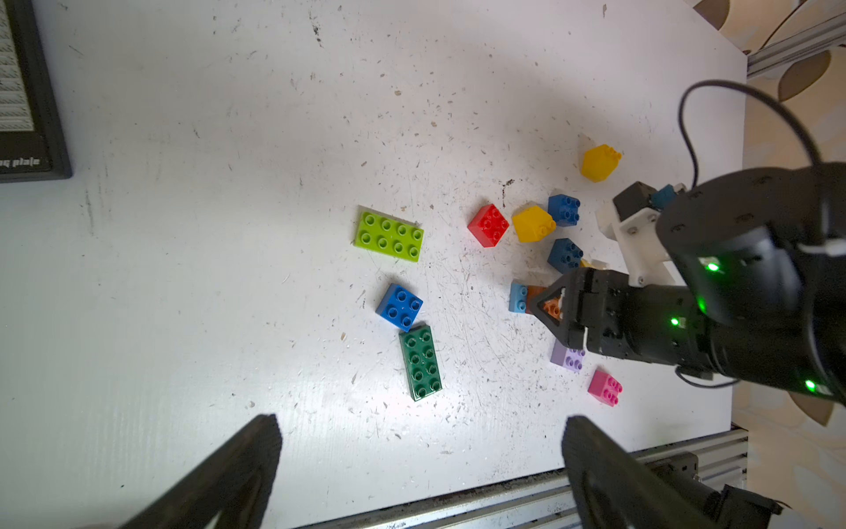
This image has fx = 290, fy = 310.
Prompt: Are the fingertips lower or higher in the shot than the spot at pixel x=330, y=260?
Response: lower

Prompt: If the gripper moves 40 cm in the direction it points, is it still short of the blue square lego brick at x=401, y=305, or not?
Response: no

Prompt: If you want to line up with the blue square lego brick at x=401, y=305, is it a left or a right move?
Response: left

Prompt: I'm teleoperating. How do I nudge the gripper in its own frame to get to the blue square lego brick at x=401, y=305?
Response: 1.9 cm left, 6.7 cm down and 16.6 cm forward

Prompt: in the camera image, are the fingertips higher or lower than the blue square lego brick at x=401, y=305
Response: lower

